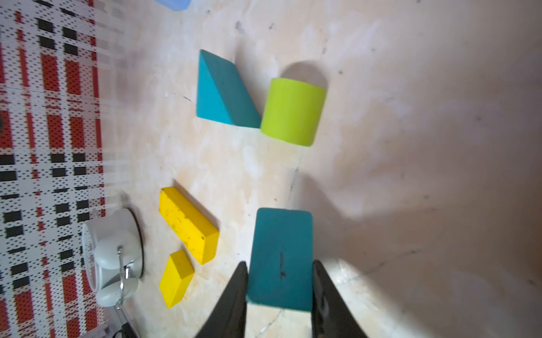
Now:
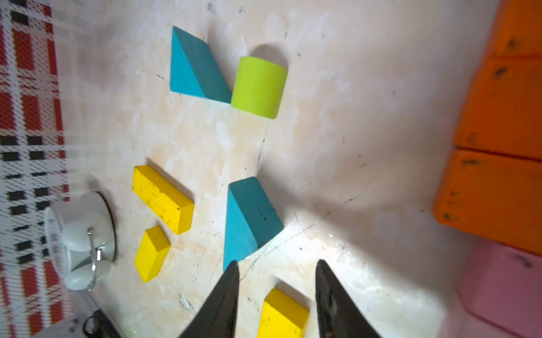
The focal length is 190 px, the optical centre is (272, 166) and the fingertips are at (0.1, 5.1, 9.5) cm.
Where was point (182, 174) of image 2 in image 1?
[207, 199]
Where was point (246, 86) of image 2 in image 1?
[277, 111]
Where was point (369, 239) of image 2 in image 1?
[443, 308]
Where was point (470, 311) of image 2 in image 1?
out of view
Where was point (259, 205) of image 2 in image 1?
[284, 249]
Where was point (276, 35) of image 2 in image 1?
[313, 52]
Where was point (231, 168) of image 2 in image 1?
[259, 198]
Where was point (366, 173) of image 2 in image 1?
[437, 221]
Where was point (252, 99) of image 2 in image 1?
[284, 126]
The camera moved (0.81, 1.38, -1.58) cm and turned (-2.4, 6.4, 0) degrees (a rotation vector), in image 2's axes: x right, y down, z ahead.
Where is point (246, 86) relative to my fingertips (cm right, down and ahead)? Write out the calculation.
Same point in image 1: (277, 111)
Lens distortion: small, but non-square pixels can throw off triangulation
Estimated depth ≈ 11.6 cm
Right of the camera ≈ -1.6 cm
Down from the camera ≈ -4.6 cm
Offset = (right, down, depth) − fingertips = (-1.6, -4.6, 11.6) − (0.1, 5.1, 9.5) = (-1.7, -9.7, 2.1) cm
Between the fingers? no
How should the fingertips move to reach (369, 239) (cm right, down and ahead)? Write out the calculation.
Same point in image 1: (443, 308)
Lens distortion: small
With the camera's turn undone = (443, 308) rotated by (2.4, -6.4, 0) degrees = (404, 285)
Shift in y = 285 − 239 = 46 px
Pixels from centre = 285 − 166 = 119 px
Depth = (focal length × move down − pixels from centre × move ahead) / shift = (190 × 1.38 − 119 × (-1.58)) / 46 = (262.2 − (-188.02)) / 46 = 450.22 / 46 = 9.8 cm
Right of the camera ≈ 5.0 cm
Down from the camera ≈ 3.5 cm
Offset = (right, down, depth) − fingertips = (5.0, 3.5, 9.8) − (0.1, 5.1, 9.5) = (4.9, -1.6, 0.3) cm
Between the fingers? maybe
